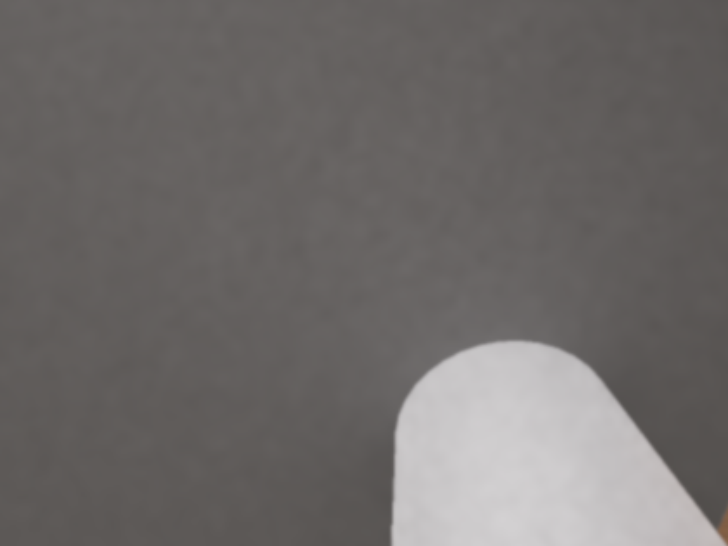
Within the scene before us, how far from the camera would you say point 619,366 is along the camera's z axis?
0.190m

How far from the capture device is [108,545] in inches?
8.10

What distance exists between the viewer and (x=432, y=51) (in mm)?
159

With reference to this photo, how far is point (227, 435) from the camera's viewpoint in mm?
194

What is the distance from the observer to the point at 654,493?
0.140m

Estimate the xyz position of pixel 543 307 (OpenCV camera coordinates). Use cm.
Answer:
(3.5, 0.7, 18.3)

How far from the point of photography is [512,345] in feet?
0.605

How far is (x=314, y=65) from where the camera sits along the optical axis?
6.27 inches

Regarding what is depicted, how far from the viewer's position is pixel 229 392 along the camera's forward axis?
189 millimetres

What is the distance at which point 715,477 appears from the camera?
0.670ft
